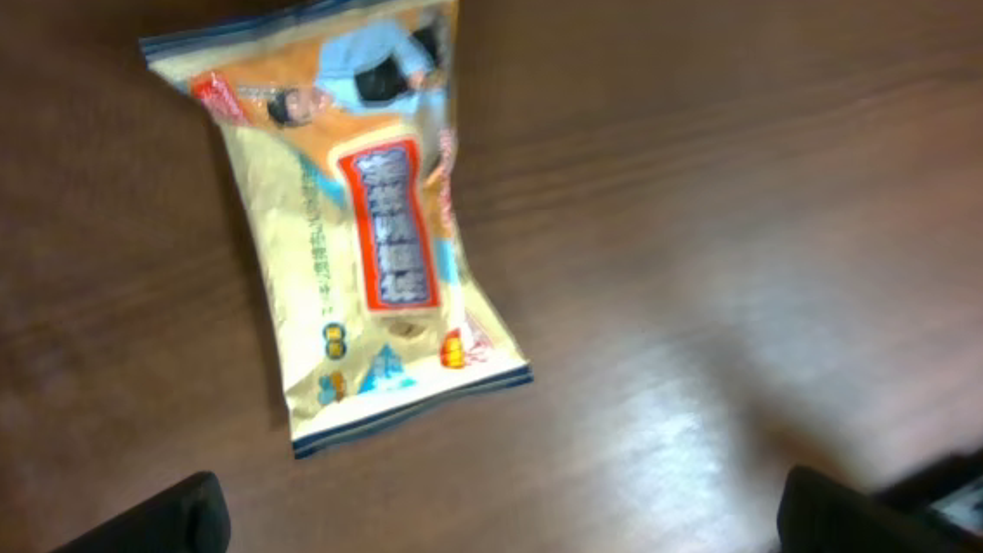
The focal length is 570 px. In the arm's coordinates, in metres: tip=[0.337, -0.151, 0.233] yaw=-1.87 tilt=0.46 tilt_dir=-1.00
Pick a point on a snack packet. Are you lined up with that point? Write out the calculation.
Snack packet: at (319, 77)
Going straight down, the gripper lands at: (379, 312)
Error right in the picture ~ -0.030 m
Error up in the picture ~ 0.117 m
Picture right, in the arm's axes = (cos(yaw), sin(yaw)) = (cos(-1.87), sin(-1.87)) = (-0.295, -0.956)
Picture up, in the arm's axes = (-sin(yaw), cos(yaw)) = (0.956, -0.295)
Move = error right * picture right + error up * picture up = -0.030 * (-0.295, -0.956) + 0.117 * (0.956, -0.295) = (0.121, -0.006) m
Target = tip + move = (0.337, -0.151) + (0.121, -0.006) = (0.458, -0.157) m
Distance to move = sqrt(0.121**2 + (-0.006)**2) = 0.121 m
Lined up (within 0.02 m)? 0.121 >= 0.02, so no
